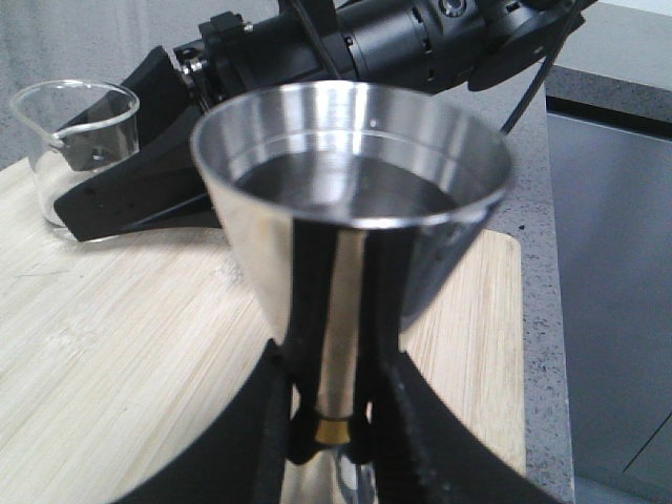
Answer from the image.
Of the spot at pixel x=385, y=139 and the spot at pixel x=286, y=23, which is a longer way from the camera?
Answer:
The spot at pixel x=286, y=23
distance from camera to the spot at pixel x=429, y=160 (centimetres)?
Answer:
10.6 cm
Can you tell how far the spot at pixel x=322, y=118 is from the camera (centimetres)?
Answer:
10.6 cm
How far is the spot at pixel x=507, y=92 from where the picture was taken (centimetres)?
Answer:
55.1 cm
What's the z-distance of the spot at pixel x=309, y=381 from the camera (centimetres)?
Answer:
8.9 cm
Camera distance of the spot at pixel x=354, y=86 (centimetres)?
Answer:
10.5 cm
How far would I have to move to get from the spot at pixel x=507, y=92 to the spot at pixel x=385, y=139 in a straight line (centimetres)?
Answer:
49.1 cm
